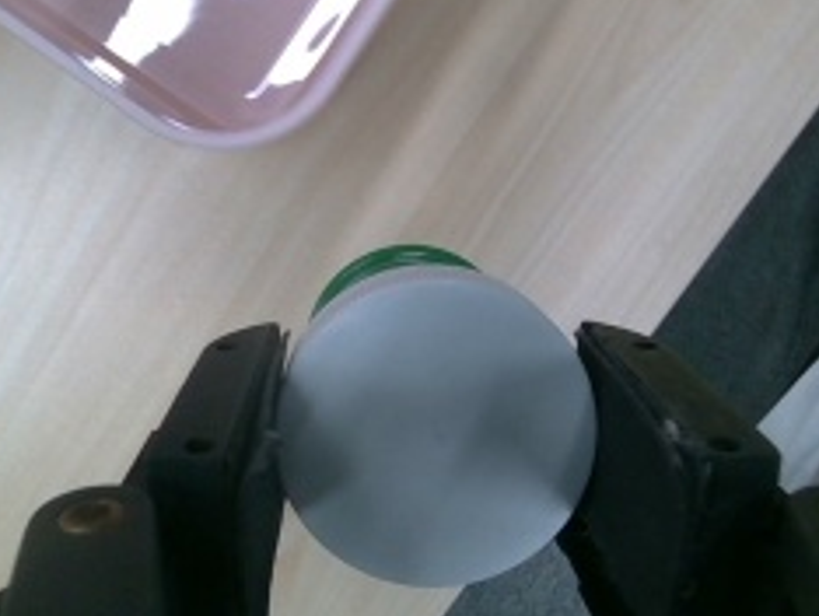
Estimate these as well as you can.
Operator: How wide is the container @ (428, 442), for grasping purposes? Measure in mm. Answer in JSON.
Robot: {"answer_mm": 40}
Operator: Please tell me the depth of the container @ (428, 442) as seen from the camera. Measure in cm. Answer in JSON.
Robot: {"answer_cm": 9.3}
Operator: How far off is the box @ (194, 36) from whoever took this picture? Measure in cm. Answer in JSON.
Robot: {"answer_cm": 25.6}
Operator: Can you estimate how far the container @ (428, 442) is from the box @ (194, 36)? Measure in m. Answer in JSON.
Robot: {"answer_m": 0.210}
